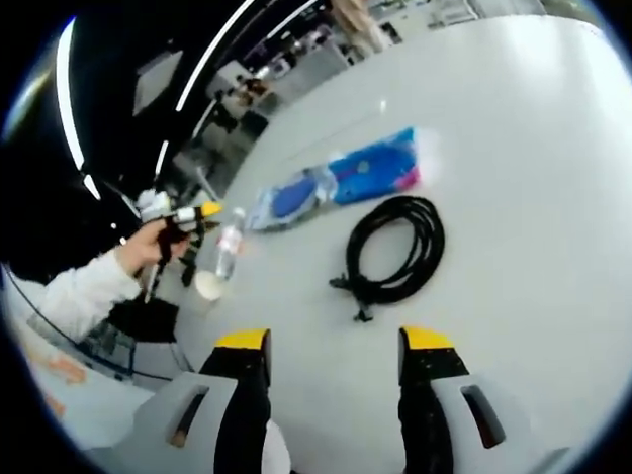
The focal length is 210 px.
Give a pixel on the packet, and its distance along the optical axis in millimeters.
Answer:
(337, 183), 296 millimeters

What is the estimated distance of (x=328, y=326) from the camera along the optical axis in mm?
210

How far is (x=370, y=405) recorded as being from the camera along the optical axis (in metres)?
0.136

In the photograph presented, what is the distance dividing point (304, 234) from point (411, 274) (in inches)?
7.09

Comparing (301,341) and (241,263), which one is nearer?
(301,341)

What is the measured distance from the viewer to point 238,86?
302.6cm

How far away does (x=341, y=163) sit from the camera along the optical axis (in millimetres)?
282

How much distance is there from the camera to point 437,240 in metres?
0.158

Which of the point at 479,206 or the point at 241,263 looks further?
the point at 241,263

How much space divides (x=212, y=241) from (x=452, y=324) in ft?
2.309

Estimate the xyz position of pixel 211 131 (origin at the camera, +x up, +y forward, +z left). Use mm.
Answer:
(2098, 3587, 2132)

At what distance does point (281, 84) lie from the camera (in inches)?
38.59

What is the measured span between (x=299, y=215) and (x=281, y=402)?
269mm

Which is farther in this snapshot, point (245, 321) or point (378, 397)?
point (245, 321)

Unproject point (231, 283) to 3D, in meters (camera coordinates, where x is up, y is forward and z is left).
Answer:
(-0.096, 0.413, 0.177)

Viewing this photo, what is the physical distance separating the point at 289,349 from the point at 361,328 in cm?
9.8

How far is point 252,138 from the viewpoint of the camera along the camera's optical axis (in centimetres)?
353.0

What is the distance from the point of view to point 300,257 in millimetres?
296
